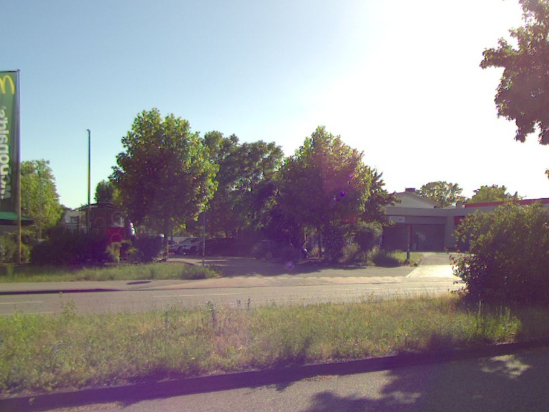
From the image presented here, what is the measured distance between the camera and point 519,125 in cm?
1150

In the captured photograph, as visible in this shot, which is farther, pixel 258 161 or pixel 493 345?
pixel 258 161

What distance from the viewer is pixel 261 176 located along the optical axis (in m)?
53.1

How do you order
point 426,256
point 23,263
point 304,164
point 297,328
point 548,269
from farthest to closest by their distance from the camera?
point 426,256, point 304,164, point 23,263, point 548,269, point 297,328

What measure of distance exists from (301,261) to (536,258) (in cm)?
2619

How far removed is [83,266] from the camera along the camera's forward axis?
26386 mm

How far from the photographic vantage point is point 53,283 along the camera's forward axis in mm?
21433

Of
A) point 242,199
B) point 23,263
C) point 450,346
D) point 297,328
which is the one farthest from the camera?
point 242,199

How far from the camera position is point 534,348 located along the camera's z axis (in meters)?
7.54

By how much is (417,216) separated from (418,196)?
664 inches

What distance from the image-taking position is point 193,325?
7662 millimetres

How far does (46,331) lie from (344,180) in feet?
98.2

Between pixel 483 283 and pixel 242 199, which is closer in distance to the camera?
pixel 483 283

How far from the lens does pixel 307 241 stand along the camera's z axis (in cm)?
4922

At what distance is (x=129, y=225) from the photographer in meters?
33.9

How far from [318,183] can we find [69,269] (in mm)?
16771

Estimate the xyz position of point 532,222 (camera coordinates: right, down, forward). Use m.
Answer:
(4.71, 0.28, 10.56)

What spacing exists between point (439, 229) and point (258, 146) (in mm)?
22539

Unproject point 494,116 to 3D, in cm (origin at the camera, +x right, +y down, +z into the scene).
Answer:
(462, -181, 1228)

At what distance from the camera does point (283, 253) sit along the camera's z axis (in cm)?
3893

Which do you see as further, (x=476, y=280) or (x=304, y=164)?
(x=304, y=164)

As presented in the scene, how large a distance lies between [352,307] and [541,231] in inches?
155

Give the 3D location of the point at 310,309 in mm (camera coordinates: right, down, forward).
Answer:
(629, 1736, 10303)
